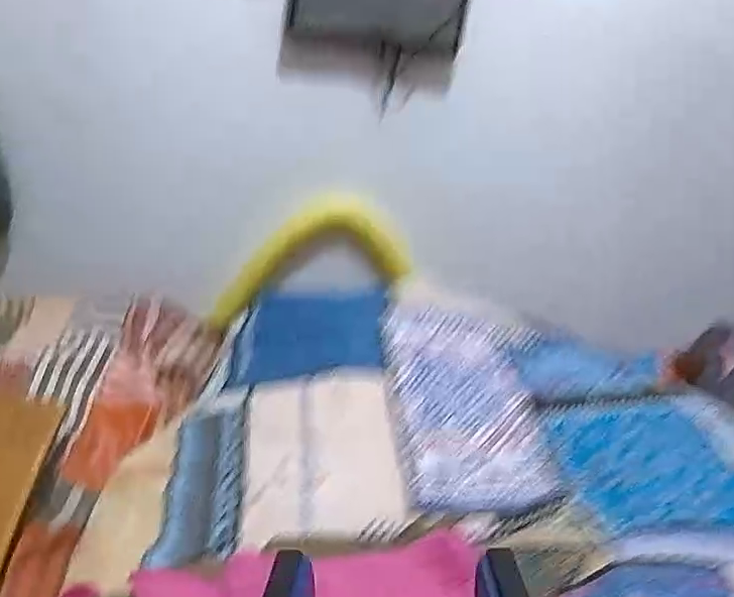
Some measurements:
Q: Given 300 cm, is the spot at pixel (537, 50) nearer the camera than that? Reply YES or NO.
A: YES
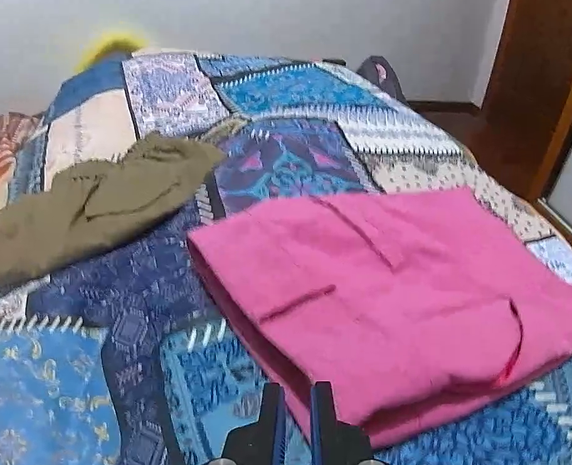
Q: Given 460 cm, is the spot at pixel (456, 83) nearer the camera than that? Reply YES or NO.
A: YES
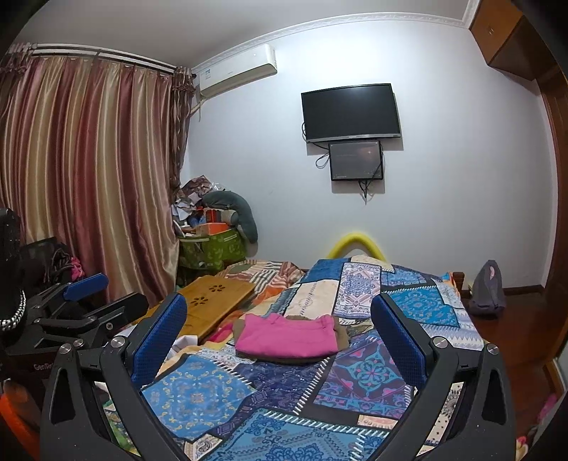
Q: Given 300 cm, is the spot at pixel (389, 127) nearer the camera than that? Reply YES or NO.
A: YES
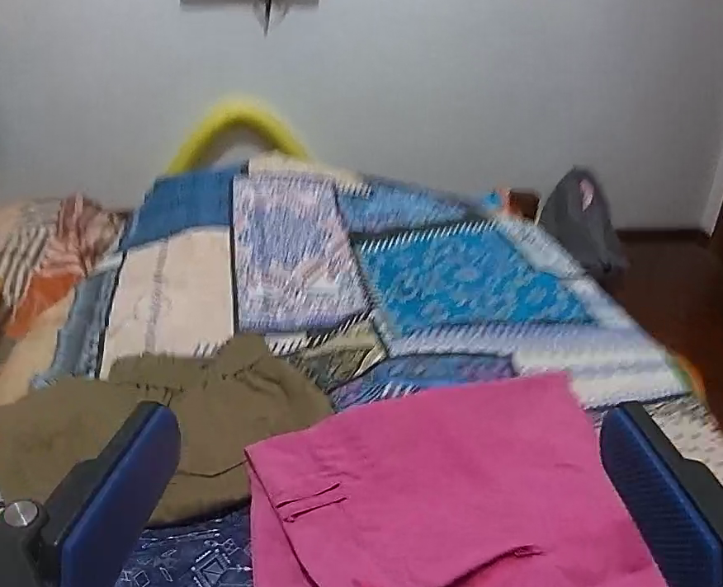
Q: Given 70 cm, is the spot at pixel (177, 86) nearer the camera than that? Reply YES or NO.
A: NO
